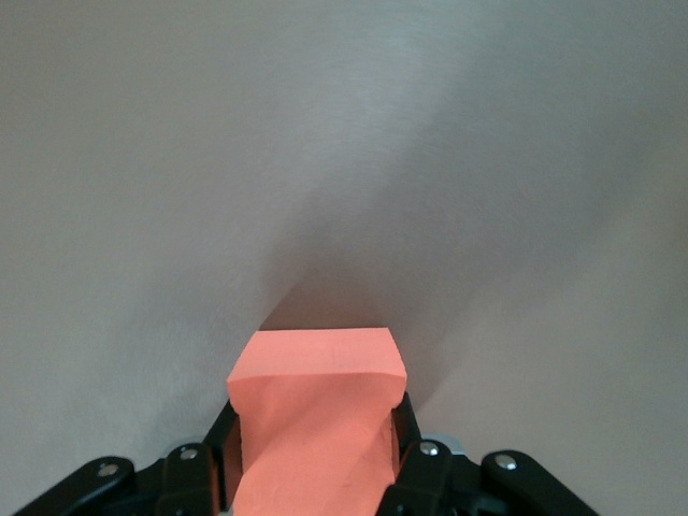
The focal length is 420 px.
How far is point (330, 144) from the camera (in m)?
0.19
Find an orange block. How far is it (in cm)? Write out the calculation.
Location: (314, 392)
Endpoints: (241, 421), (391, 421)
Size in the image = 391 - 241 = 150 px
Real size ≈ 5.1 cm
Distance = focal length × real size / size in the image = 420 × 5.1 / 150 = 14.3 cm
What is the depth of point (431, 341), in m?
0.20
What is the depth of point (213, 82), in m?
0.18
